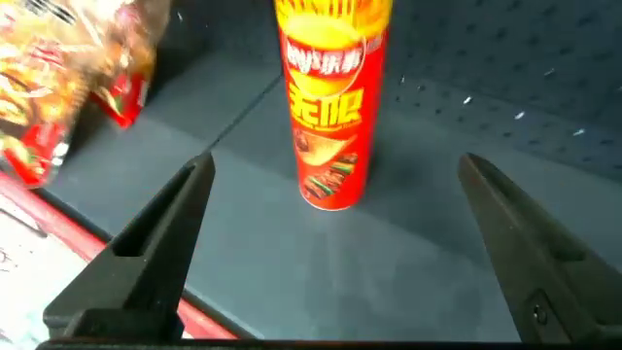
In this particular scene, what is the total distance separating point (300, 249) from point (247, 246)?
4.7 centimetres

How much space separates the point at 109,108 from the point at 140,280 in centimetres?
39.4

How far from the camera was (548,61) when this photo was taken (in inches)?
10.42

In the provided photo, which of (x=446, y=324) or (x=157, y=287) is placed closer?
(x=157, y=287)

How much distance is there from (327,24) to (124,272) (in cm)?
13.6

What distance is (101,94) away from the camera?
15.13 inches

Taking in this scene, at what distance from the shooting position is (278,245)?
0.282 m

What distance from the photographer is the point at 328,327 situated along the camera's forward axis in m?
0.240

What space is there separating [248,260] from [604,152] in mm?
337

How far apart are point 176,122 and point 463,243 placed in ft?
1.108

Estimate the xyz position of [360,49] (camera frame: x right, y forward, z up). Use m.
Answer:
(0.027, 0.166, 0.066)

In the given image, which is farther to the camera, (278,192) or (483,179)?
(278,192)

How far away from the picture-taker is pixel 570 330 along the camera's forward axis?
0.068 meters

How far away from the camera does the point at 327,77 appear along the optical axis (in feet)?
0.589

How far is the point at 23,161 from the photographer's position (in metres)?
0.337

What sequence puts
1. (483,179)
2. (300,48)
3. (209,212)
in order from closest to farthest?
(483,179), (300,48), (209,212)

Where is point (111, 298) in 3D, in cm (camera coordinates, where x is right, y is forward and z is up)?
(-4.1, 6.7, -2.5)

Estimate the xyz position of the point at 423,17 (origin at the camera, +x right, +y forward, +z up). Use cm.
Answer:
(10.4, 28.9, 14.4)

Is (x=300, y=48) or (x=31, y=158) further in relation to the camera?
(x=31, y=158)

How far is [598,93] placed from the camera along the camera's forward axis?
264mm

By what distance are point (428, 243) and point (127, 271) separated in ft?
0.824

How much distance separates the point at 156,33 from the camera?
1.214 feet

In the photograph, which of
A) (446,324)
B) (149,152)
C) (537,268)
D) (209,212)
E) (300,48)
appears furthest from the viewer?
(149,152)
